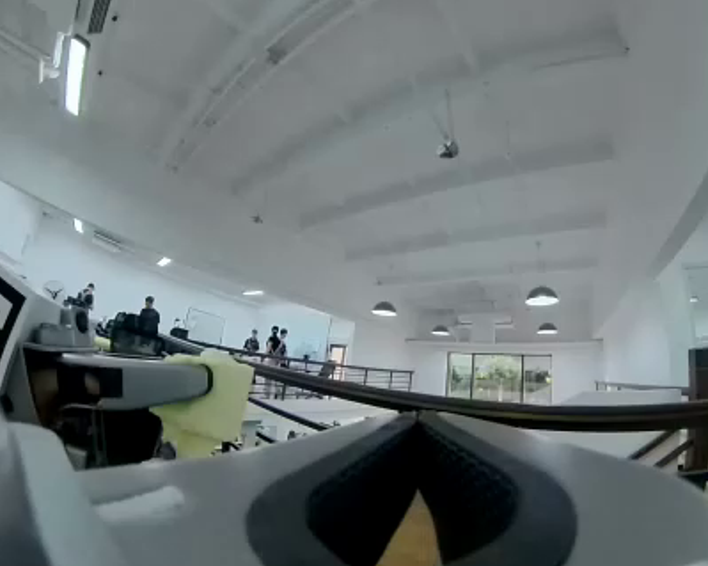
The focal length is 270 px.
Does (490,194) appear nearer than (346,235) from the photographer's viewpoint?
Yes

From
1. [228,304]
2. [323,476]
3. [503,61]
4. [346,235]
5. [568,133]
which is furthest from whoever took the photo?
[228,304]

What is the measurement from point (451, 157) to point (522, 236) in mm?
2638

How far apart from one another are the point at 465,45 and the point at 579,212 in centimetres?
302.5

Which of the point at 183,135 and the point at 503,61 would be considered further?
the point at 183,135

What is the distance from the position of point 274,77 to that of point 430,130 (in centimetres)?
180.8

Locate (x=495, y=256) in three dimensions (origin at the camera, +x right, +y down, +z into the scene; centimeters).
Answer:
(265.5, -51.0, 456.2)

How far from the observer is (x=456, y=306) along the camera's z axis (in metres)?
6.494

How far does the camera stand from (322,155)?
3.362m

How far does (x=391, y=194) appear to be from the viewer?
13.054 ft

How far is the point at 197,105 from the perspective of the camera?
2609 millimetres

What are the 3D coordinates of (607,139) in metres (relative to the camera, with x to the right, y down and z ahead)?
(2.858, -1.732, 2.006)

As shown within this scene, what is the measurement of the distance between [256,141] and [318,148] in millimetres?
871

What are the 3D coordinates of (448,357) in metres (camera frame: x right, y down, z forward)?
(2.236, 1.845, 6.113)

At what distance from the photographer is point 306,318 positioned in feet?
20.709

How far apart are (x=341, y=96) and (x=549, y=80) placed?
2.133 meters

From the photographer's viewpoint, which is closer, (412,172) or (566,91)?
(566,91)

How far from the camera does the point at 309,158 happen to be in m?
3.465

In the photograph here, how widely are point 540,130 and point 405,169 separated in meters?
1.801

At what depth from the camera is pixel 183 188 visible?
4.006 m

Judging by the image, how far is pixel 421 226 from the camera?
4.506m

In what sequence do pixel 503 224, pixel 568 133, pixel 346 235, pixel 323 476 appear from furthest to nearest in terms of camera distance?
pixel 346 235, pixel 503 224, pixel 568 133, pixel 323 476

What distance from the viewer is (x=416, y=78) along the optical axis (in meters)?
2.194
